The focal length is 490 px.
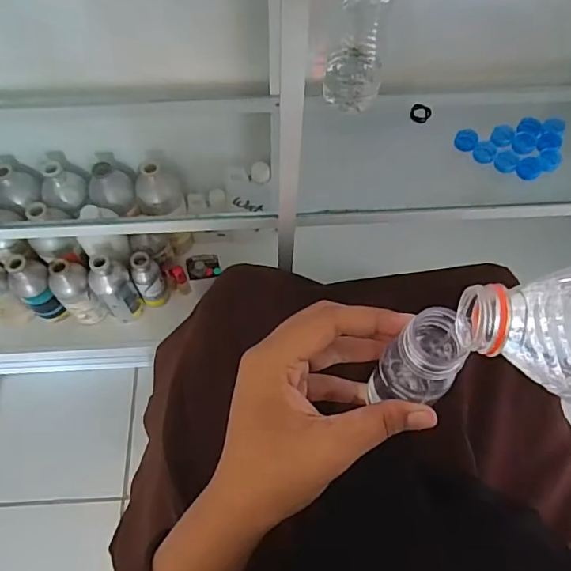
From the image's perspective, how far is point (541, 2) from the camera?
30.07 inches

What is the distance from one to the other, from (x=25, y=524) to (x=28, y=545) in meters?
0.040

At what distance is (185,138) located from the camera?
0.925 metres

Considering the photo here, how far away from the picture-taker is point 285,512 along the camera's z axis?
262mm

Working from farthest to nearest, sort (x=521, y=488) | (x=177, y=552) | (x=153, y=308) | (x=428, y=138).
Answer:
1. (x=153, y=308)
2. (x=428, y=138)
3. (x=521, y=488)
4. (x=177, y=552)

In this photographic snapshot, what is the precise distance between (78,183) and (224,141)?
0.941 feet

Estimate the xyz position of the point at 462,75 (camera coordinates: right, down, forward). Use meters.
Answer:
(0.304, -0.361, 0.848)

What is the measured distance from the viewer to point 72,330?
3.290 feet

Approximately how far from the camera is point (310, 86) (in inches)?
30.59

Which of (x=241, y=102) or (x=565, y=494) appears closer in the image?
(x=565, y=494)

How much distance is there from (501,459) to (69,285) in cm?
75.5

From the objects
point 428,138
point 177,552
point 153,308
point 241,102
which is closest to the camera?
point 177,552

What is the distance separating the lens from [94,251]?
0.896 metres

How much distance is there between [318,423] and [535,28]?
2.661 feet

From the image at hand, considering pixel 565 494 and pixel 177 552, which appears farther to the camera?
pixel 565 494

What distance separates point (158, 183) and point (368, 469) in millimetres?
684

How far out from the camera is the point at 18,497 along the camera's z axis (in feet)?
3.213

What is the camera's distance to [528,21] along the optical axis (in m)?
0.778

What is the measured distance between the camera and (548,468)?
447 mm

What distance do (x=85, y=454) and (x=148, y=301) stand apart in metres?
0.349

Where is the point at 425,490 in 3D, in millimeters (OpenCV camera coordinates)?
(105, 155, 371)

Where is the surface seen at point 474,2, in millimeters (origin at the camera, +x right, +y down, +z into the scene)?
(296, -444, 775)

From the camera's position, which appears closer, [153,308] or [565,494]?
[565,494]
